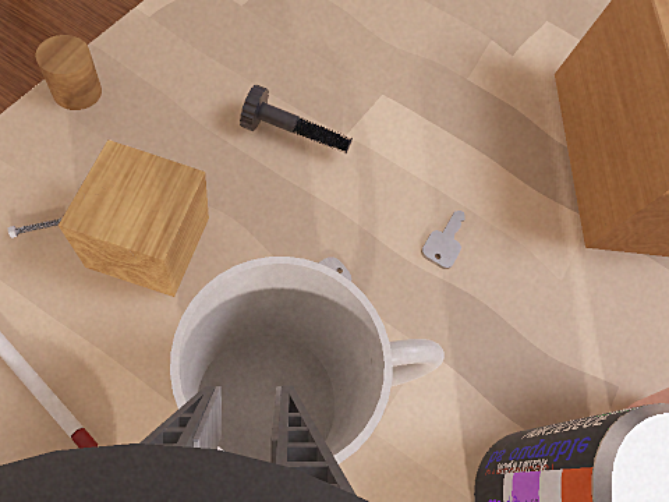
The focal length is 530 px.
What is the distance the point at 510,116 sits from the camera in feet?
1.32

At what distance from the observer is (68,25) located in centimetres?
128.4

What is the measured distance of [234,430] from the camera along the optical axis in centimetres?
27.4

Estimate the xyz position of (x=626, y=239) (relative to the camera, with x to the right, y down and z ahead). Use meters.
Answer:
(0.185, -0.008, 0.350)

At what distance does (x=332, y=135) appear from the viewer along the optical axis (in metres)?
0.34

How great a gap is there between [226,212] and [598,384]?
24.6 cm

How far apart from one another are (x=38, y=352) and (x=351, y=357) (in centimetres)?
16.8

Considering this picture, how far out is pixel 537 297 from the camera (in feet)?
1.12

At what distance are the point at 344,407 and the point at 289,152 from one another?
17.4 centimetres

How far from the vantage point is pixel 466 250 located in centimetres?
34.8

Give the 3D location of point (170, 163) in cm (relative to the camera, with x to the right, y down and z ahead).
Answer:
(-8.6, -4.5, 27.5)

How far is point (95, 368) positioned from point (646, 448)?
0.825 feet

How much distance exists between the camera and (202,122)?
35.3 cm

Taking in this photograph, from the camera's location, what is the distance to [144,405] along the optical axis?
275mm
